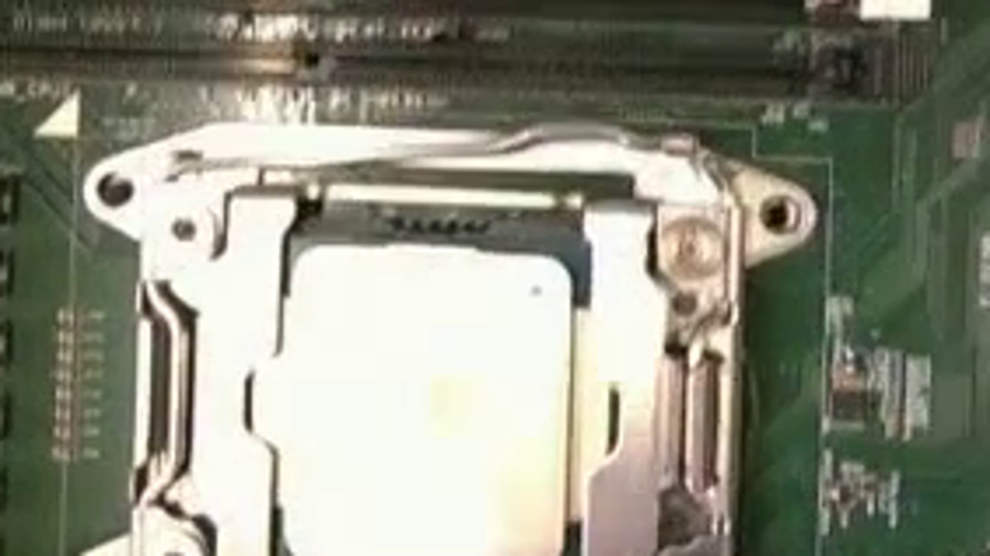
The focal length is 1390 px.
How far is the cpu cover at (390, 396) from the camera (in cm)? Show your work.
True span ~ 8.3 cm
Edges: (133, 393), (734, 401)
Span in the image = sqrt((734 - 133)**2 + (401 - 393)**2) = 601 px
Distance = focal length * true span / span in the image = 1390 * 8.3 / 601 = 19.2 cm
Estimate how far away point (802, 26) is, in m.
0.190
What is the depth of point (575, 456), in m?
0.187
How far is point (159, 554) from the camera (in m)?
0.190
